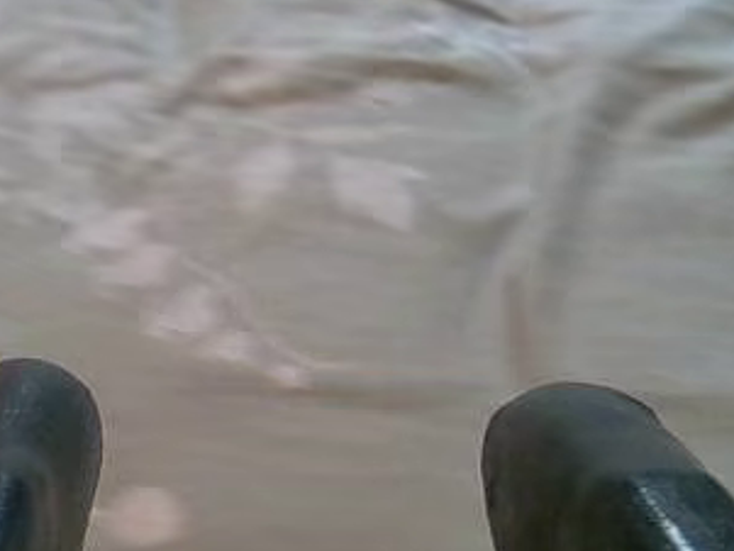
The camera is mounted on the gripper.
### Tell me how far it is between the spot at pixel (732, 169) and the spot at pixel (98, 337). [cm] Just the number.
23.8

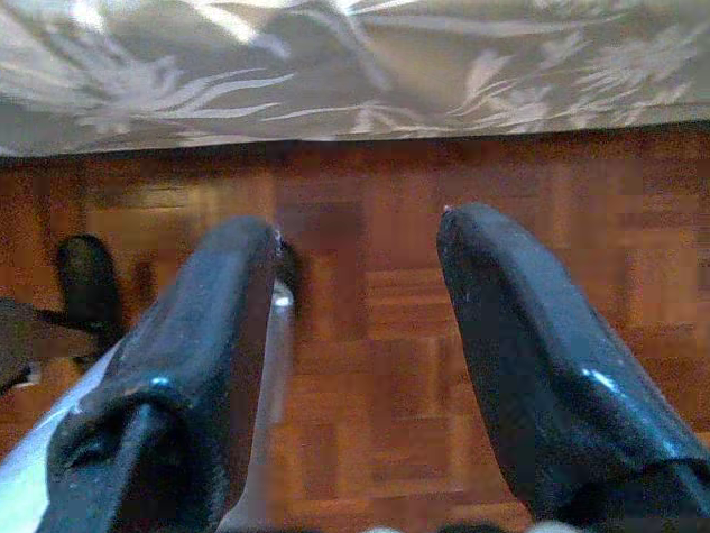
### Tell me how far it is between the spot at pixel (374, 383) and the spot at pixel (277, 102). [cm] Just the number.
48.7

